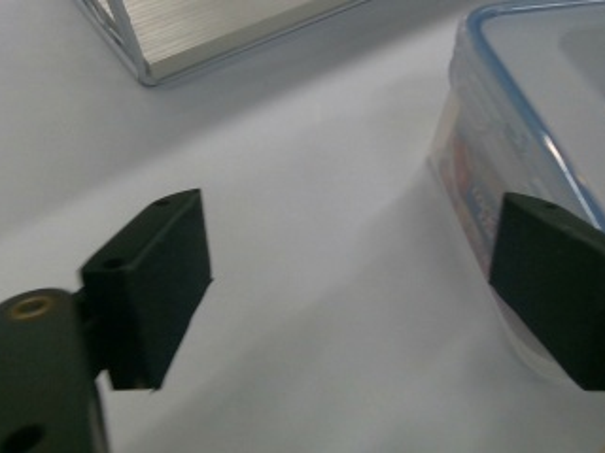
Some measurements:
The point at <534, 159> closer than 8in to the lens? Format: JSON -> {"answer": true}
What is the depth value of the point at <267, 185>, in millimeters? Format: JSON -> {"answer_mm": 179}
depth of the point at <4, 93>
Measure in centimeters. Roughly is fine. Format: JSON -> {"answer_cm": 21}
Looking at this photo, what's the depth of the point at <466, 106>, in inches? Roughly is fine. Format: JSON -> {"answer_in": 5}
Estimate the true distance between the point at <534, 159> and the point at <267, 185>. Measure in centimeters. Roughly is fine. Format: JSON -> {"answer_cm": 11}
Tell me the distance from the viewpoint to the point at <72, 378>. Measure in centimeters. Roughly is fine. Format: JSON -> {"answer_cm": 6}
